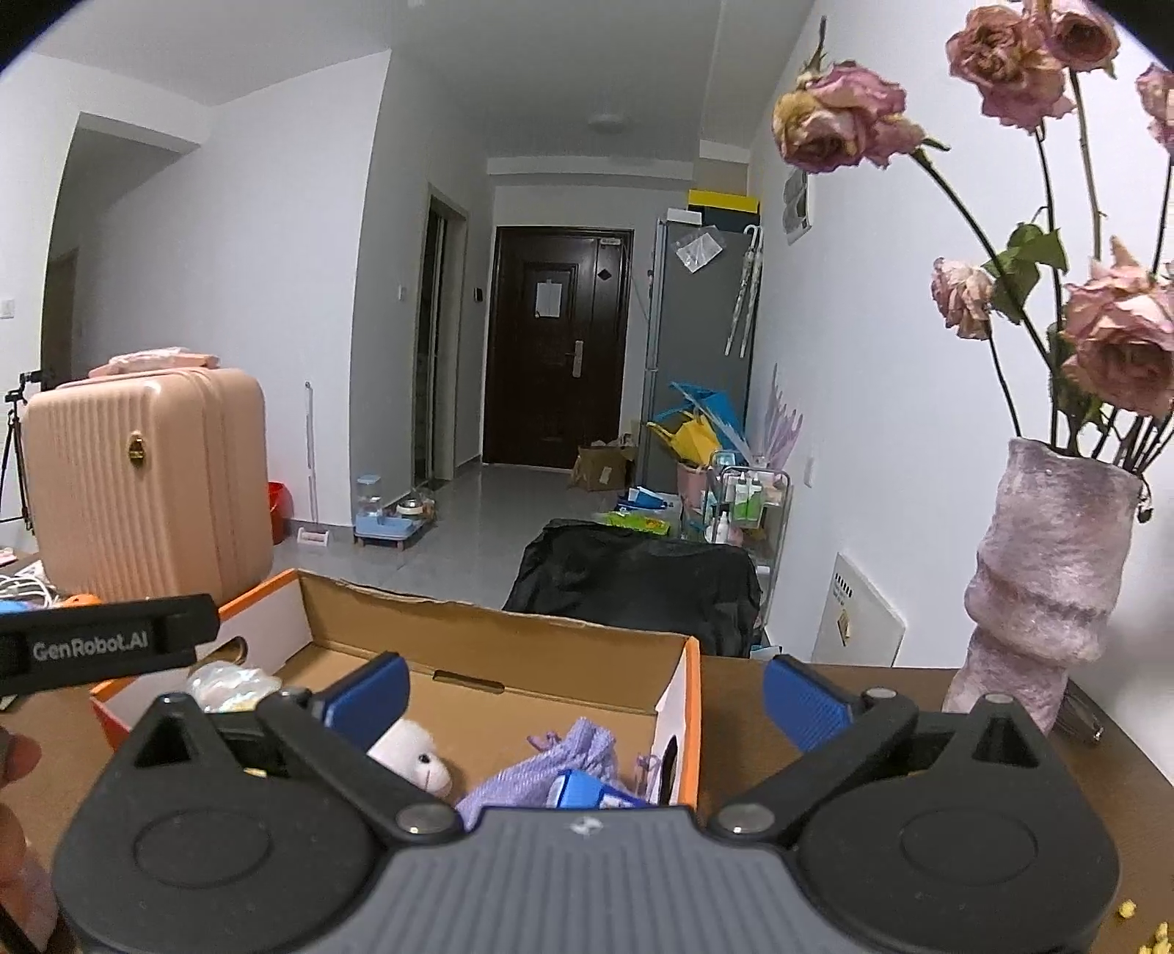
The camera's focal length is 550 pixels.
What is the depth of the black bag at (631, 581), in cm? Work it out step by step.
Physical size ≈ 49.9 cm
Edges: (522, 557), (759, 609)
Size in pixels = √((759 − 522)² + (609 − 557)²) = 243 px
Depth = focal length × physical size / size in pixels = 550 × 49.9 / 243 = 112.9 cm
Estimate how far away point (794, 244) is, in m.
1.869
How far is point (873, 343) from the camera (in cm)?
116.4
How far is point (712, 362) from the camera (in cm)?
274.0
